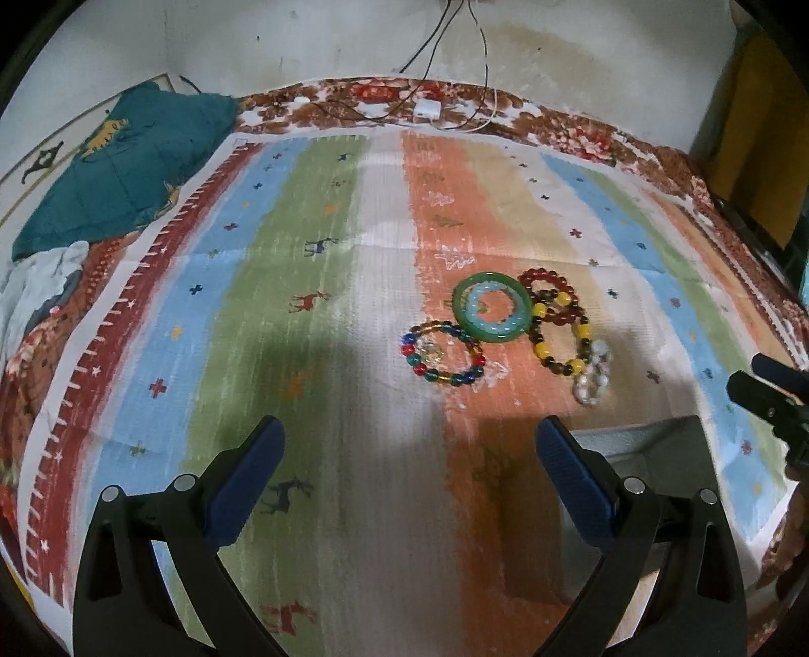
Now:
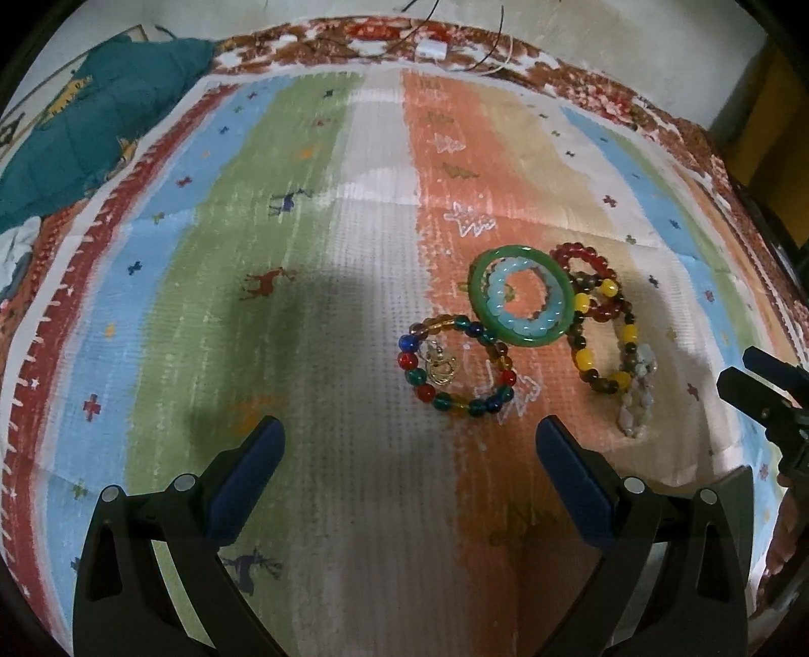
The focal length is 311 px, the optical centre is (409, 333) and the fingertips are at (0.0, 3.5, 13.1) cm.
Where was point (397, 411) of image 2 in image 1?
[401, 382]
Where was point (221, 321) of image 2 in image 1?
[274, 325]
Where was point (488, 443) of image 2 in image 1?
[466, 404]
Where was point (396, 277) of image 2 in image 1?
[399, 298]
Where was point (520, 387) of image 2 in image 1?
[490, 369]
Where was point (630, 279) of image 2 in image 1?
[588, 293]
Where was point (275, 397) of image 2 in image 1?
[314, 374]
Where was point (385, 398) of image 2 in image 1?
[392, 373]
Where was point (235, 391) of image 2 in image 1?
[285, 370]
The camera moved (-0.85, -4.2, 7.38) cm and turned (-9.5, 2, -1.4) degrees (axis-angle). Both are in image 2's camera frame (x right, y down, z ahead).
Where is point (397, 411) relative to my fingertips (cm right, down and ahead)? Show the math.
Match in image 1: (401, 382)
Lens distortion: small
With the camera's turn undone = (401, 382) rotated by (9.5, -2, 1.4) degrees = (390, 330)
Shift in y = 330 - 411 = -81 px
Pixels from centre = 330 - 333 = -3 px
Depth = (focal length × move down - pixels from centre × move ahead) / shift = (311 × (-4.2) - (-3) × 7.38) / (-81) = (-1306.2 - (-22.14)) / (-81) = -1284.06 / (-81) = 15.9 cm
Right of the camera = (x - centre x) × depth / focal length = (397 - 409) × 15.9 / 311 = -0.6 cm
Down from the camera = (y - centre y) × depth / focal length = (411 - 333) × 15.9 / 311 = 4.0 cm
Offset = (right, down, depth) - fingertips = (-0.6, 4.0, 15.9) - (0.0, 3.5, 13.1) = (-0.6, 0.5, 2.8) cm
Would closing now pinch that exact spot? no
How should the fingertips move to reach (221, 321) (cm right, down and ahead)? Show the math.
Match in image 1: (274, 325)
Lens distortion: noticeable, but triangulation still works here
With the camera's turn undone = (274, 325) rotated by (9.5, -2, 1.4) degrees = (259, 269)
Shift in y = 269 - 321 = -52 px
Pixels from centre = 269 - 333 = -64 px
Depth = (focal length × move down - pixels from centre × move ahead) / shift = (311 × (-4.2) - (-64) × 7.38) / (-52) = (-1306.2 - (-472.32)) / (-52) = -833.88 / (-52) = 16.0 cm
Right of the camera ≈ -11.1 cm
Down from the camera ≈ -0.8 cm
Offset = (right, down, depth) - fingertips = (-11.1, -0.8, 16.0) - (0.0, 3.5, 13.1) = (-11.1, -4.3, 2.9) cm
Would closing now pinch that exact spot? no
